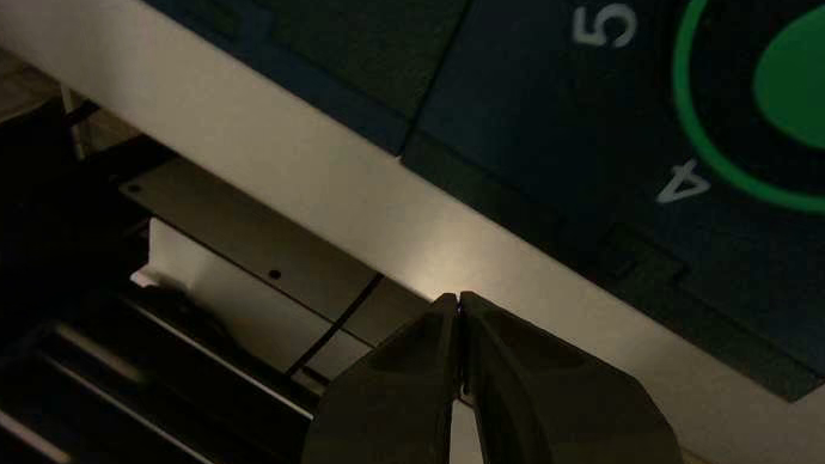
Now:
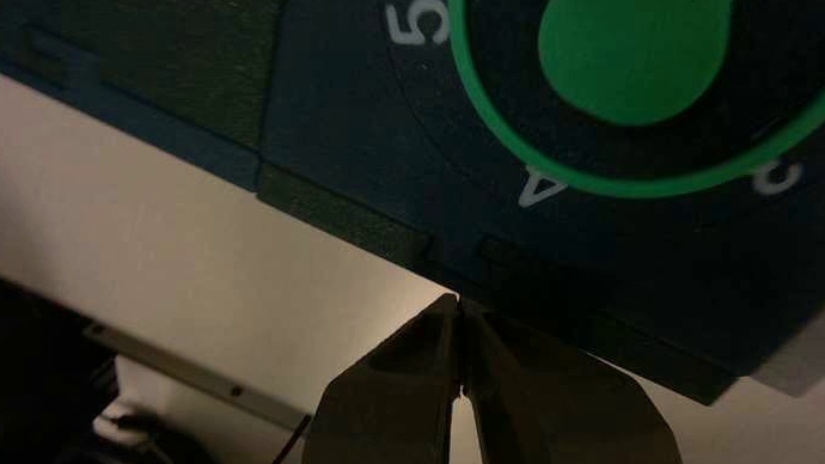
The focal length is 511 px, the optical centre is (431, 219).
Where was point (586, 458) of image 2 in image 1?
on the gripper
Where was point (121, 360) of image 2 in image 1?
[155, 224]
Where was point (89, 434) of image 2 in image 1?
[125, 281]
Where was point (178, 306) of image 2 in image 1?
[264, 130]
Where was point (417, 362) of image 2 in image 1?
on the gripper
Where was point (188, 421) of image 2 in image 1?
[219, 301]
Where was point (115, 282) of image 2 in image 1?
[192, 95]
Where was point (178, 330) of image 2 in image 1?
[257, 162]
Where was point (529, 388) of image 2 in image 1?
on the gripper
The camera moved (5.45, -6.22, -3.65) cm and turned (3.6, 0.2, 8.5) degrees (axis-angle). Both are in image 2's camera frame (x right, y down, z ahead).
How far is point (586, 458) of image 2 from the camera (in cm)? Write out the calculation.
In image 1: it moves with the camera, so can't triangulate
Depth by eye ≈ 6.9 cm
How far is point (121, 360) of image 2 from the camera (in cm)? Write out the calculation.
In image 1: (155, 224)
Lens distortion: small
Corrected for the turn = (155, 224) rotated by (-3.6, -0.2, -8.5) degrees = (157, 297)
Disparity in y = 297 - 360 = -63 px
Pixels from centre = 297 - 219 = 78 px
Depth = (focal length · move down - pixels from centre · move ahead) / disparity = (511 · (-6.22) - 78 · (-3.65)) / (-63) = (-3178.42 - (-284.7)) / (-63) = -2893.72 / (-63) = 45.9 cm
